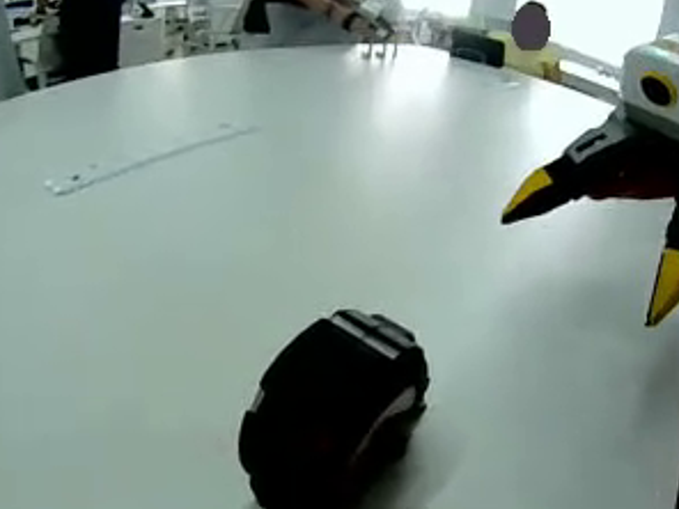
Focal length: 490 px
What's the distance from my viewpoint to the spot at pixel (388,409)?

17.1 centimeters

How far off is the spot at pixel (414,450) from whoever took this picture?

23.7 centimeters

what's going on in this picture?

a robot gripper with yellow-tipped fingers hovers over a big pale table with a chunky black object in front and an office-like room behind.

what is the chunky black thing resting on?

it's sitting on the big pale table.

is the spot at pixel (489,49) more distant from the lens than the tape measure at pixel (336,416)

yes

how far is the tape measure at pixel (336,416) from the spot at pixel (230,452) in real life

9.5 centimeters

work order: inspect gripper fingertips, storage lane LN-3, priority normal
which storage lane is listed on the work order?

LN-3

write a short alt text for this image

a black object on a white table beside a yellow-tipped robot gripper.

